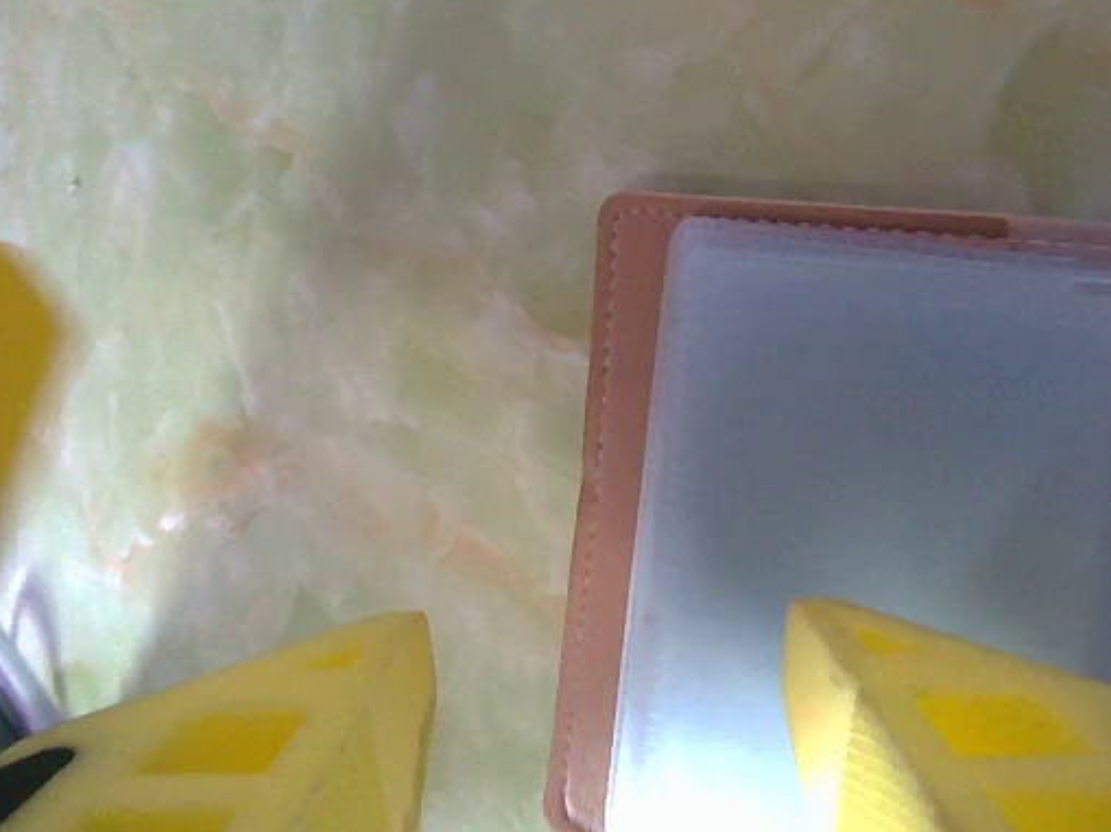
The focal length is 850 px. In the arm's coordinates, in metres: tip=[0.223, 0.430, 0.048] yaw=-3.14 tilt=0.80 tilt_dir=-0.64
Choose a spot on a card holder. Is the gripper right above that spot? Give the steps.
Card holder: at (935, 444)
Where the gripper would land: (746, 577)
Offset right in the picture ≈ 0.026 m
Offset up in the picture ≈ 0.021 m
Picture right, in the arm's axes = (cos(yaw), sin(yaw)) = (cos(-3.14), sin(-3.14)) = (-1.000, -0.002)
Picture up, in the arm's axes = (-sin(yaw), cos(yaw)) = (0.002, -1.000)
Move = offset right × picture right + offset up × picture up = 0.026 × (-1.000, -0.002) + 0.021 × (0.002, -1.000) = (-0.026, -0.021) m
Goal = tip + move = (0.223, 0.430) + (-0.026, -0.021) = (0.197, 0.409) m
Distance to move = √((-0.026)² + (-0.021)²) = 0.033 m
Lined up (within 0.02 m)? 0.033 ≥ 0.02, so no
